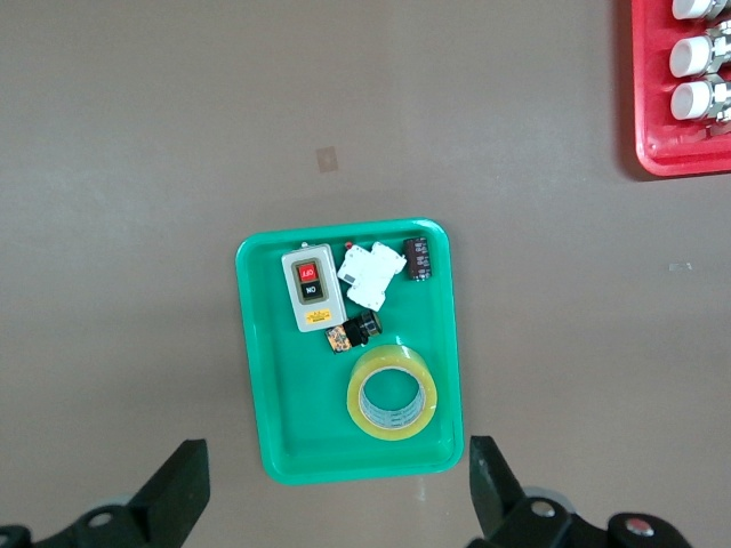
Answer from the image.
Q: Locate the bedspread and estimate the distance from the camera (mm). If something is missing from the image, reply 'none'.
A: none
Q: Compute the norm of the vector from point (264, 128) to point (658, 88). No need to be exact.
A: 488 millimeters
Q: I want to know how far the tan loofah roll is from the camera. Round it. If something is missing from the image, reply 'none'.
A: none
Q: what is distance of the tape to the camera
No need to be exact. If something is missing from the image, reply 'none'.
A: 594 millimeters
